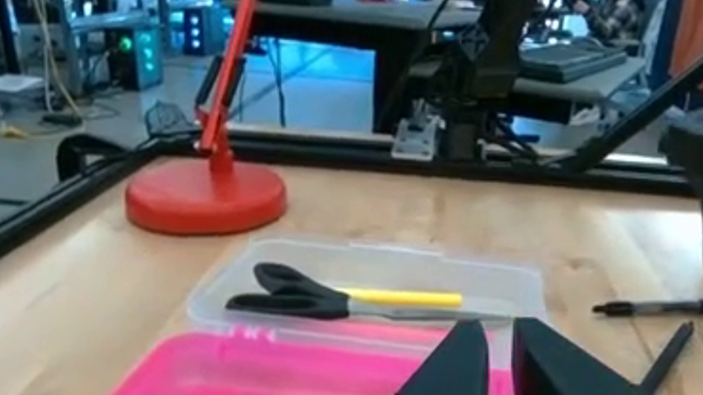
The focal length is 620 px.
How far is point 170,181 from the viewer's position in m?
0.640

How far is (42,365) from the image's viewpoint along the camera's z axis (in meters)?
0.393

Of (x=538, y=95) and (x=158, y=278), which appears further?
(x=538, y=95)

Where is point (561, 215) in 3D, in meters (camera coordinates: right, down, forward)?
(0.231, 0.020, 0.651)

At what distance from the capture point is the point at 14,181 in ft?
11.320

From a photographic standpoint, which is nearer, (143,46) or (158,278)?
(158,278)

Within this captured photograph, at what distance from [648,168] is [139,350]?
0.656 metres

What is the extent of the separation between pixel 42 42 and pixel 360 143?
15.255 feet

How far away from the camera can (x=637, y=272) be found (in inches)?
20.67

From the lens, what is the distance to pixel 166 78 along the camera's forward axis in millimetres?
5321

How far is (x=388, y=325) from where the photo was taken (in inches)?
16.13

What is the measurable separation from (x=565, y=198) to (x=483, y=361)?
665 millimetres

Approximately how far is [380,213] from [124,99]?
15.346 feet

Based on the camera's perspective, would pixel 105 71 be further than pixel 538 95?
Yes

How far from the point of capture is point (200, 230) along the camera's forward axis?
58.0 centimetres

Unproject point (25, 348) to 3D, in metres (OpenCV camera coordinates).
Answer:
(-0.202, 0.096, 0.411)

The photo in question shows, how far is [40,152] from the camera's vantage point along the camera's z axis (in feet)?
12.850
